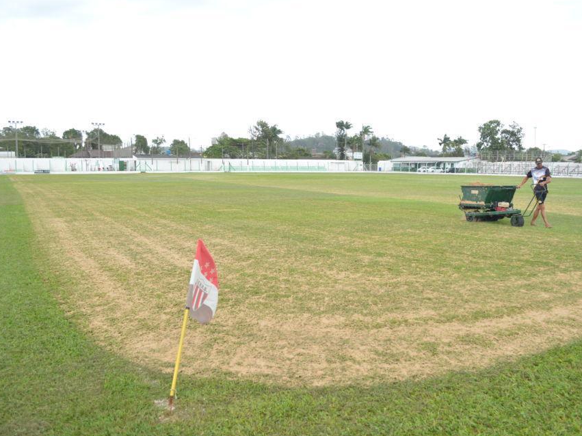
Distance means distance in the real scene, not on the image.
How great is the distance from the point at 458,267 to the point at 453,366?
13.2ft

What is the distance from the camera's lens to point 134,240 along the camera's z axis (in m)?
10.8

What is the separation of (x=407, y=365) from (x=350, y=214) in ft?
38.8

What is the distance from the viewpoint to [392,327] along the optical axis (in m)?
5.13

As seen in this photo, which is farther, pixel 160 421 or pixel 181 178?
pixel 181 178

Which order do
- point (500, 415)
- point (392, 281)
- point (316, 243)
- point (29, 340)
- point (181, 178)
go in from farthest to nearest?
point (181, 178)
point (316, 243)
point (392, 281)
point (29, 340)
point (500, 415)

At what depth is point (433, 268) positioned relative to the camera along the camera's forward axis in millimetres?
7809

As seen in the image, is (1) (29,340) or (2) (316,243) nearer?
(1) (29,340)

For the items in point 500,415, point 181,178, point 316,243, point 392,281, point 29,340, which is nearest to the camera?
point 500,415

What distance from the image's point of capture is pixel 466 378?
3.92 meters

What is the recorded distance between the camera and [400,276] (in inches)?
289

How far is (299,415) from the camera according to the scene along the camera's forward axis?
343 cm

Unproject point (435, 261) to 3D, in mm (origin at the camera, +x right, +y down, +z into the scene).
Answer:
(2667, 799, 8389)

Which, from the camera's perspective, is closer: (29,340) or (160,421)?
(160,421)

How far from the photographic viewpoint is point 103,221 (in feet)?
46.6

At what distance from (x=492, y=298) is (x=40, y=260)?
792 cm

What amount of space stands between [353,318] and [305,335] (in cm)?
76

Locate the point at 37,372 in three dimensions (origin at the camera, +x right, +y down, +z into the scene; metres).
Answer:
(-2.21, 1.35, 4.16)

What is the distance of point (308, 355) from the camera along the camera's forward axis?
14.7ft

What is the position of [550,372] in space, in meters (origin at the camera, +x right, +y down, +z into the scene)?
(2.27, 1.36, 3.95)

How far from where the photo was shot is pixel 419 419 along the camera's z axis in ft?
10.9

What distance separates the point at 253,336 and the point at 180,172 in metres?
75.1

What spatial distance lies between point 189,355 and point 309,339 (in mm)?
1227
